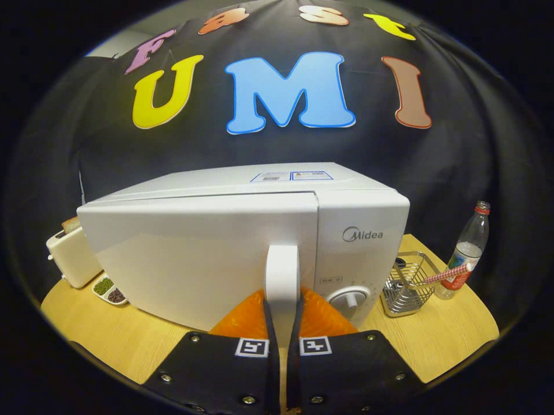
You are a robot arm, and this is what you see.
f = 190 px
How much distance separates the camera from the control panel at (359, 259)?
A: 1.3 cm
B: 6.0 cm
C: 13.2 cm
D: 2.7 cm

C: 13.2 cm

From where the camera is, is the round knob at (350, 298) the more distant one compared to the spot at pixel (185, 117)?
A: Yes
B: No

B: No

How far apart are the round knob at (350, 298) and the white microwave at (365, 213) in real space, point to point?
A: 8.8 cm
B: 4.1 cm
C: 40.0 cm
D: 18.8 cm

A: 8.8 cm

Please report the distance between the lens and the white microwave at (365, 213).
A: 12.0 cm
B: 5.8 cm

A: 12.0 cm

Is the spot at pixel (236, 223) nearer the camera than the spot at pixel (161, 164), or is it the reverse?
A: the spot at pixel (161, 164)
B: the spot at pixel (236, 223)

B: the spot at pixel (236, 223)

